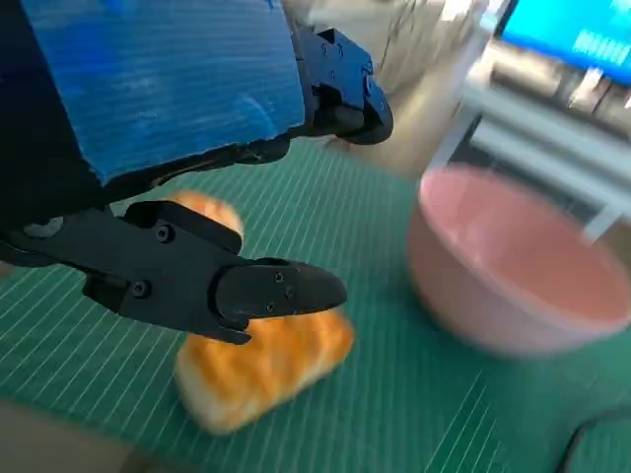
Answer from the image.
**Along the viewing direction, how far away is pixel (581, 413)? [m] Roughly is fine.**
Pixel (581, 413) sits about 0.33 m away.

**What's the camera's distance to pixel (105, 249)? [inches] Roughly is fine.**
Estimated at 3 in.

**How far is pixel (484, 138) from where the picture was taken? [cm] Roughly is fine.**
It's roughly 115 cm from the lens.

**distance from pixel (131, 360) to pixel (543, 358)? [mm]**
~355 mm

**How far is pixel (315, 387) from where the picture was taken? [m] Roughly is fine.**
The depth is 0.26 m.

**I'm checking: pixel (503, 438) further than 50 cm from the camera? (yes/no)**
No.

